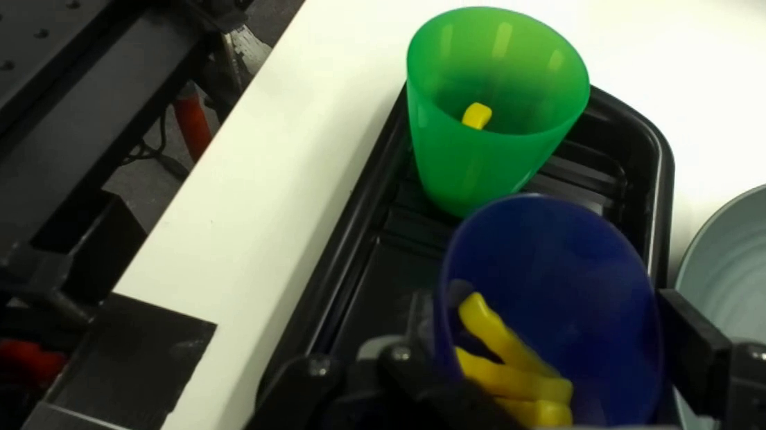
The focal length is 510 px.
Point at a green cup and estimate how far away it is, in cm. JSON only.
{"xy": [488, 57], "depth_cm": 24.5}
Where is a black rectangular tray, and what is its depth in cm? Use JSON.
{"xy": [608, 170], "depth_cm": 29.8}
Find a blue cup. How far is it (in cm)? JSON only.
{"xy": [541, 255], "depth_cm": 18.3}
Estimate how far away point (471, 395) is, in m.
0.097
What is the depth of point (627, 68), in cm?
34.8
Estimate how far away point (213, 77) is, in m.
0.307
